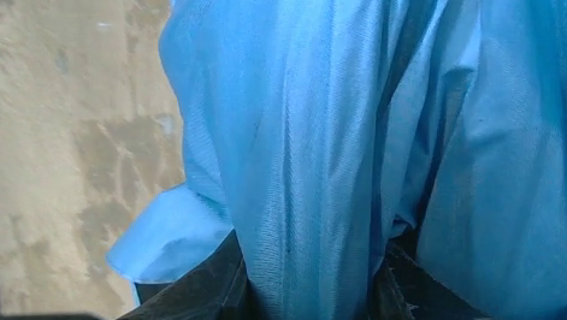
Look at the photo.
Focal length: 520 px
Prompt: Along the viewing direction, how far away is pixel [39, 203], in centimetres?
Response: 23.7 cm

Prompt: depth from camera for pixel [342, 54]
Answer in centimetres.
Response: 9.2 cm

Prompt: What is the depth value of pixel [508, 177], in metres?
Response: 0.106 m

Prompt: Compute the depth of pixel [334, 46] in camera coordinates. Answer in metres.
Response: 0.093 m

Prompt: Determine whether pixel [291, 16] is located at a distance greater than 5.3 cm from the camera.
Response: yes

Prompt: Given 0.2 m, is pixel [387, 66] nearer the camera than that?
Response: yes

